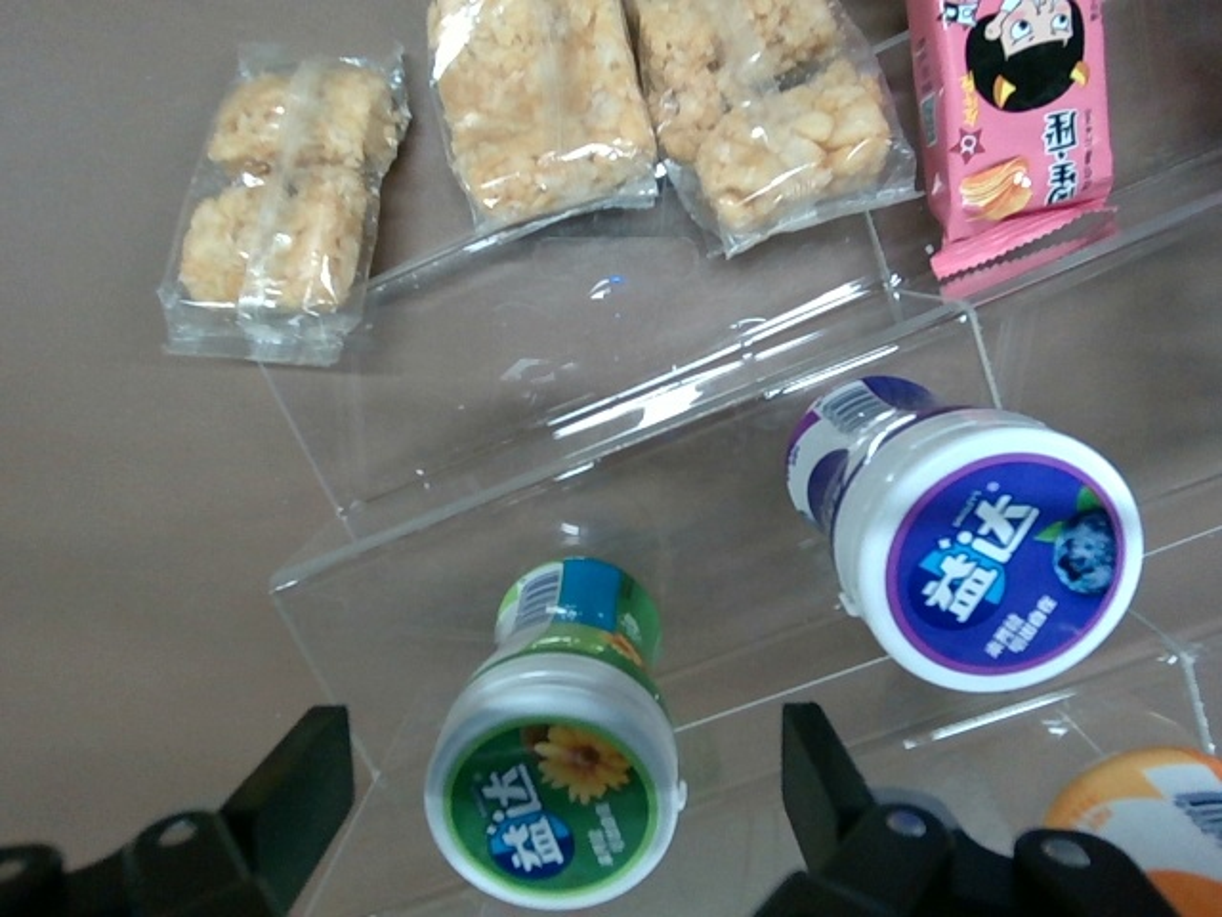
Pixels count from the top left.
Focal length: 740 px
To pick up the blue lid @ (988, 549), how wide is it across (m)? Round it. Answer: 0.06 m.
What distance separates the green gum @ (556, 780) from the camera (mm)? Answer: 153 mm.
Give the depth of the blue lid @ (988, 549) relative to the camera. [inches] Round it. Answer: 5 in.
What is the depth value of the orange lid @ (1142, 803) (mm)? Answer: 157 mm.
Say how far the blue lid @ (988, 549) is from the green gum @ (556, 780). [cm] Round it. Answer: 10 cm.
